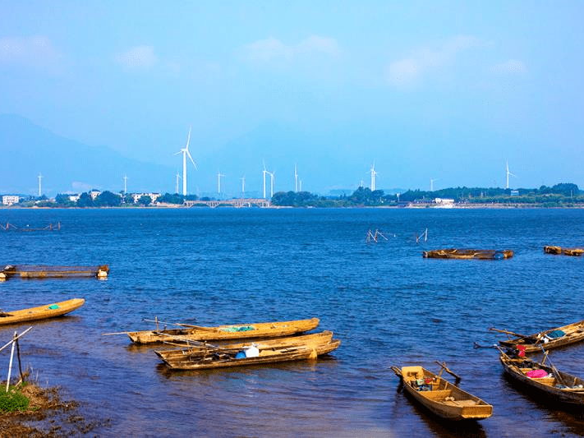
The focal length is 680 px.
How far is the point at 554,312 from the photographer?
49.1 meters

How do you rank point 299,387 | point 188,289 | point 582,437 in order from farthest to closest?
point 188,289, point 299,387, point 582,437

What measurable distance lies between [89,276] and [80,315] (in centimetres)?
2169

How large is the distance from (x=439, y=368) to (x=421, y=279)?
33622 mm

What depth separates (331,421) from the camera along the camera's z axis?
87.4 feet

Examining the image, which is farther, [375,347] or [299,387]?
[375,347]

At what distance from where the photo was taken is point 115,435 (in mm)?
24670

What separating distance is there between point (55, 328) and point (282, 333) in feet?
49.0

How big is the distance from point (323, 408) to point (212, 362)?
7.54 m

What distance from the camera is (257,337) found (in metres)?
39.9

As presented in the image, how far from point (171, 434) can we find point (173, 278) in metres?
43.7

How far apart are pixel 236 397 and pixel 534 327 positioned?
74.8ft

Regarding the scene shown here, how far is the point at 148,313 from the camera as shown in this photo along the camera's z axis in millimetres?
48710

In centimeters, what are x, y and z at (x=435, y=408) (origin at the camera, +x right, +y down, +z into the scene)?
(559, 736, 2670)

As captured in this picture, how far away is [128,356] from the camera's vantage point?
3613 centimetres

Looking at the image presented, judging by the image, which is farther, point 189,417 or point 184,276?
point 184,276

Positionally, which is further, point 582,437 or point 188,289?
point 188,289

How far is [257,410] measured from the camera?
28064mm

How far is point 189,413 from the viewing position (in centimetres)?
2757

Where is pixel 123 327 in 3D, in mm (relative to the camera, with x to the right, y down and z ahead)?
(-10758, 6931, 43610)

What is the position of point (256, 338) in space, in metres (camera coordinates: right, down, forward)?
(-2.06, 6.99, 39.82)

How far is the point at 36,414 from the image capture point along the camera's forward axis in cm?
2550

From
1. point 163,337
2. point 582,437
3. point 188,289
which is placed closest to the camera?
point 582,437
